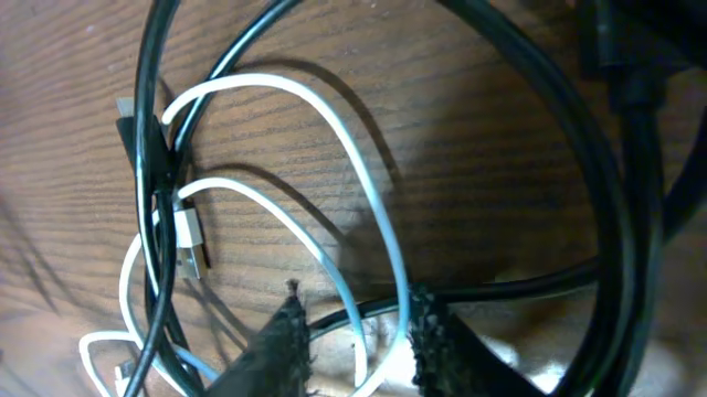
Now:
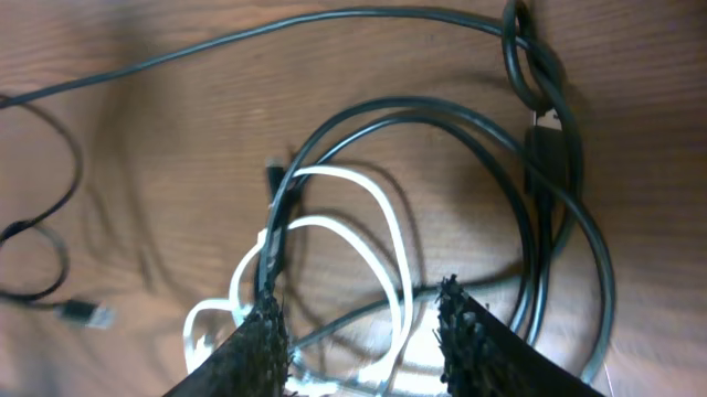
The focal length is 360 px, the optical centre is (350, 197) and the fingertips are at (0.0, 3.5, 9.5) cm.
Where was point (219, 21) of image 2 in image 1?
out of view
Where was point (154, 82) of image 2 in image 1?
out of view
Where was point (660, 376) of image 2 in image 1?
out of view
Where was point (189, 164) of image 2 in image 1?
[33, 134]
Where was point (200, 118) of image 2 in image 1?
[23, 60]
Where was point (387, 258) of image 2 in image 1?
[336, 236]
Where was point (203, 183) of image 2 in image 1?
[58, 157]
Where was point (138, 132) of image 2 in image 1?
out of view
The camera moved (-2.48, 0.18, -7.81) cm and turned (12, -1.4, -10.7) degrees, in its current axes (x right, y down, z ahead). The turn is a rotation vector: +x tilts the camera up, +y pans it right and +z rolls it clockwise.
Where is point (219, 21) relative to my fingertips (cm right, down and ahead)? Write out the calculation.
In image 1: out of view, so can't triangulate
Depth ≈ 24.6 cm
Right of the camera ≈ -9.1 cm
Down from the camera ≈ -12.2 cm
Offset = (right, down, depth) − fingertips = (-9.1, -12.2, 24.6) − (0.0, 3.5, 9.5) = (-9.1, -15.7, 15.1) cm
Is that point where the fingertips would close? no
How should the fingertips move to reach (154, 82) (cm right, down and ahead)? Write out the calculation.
In image 1: out of view, so can't triangulate
Depth ≈ 27.7 cm
Right of the camera ≈ -15.3 cm
Down from the camera ≈ -9.0 cm
Offset = (right, down, depth) − fingertips = (-15.3, -9.0, 27.7) − (0.0, 3.5, 9.5) = (-15.3, -12.5, 18.2) cm
Is that point where the fingertips would close? no
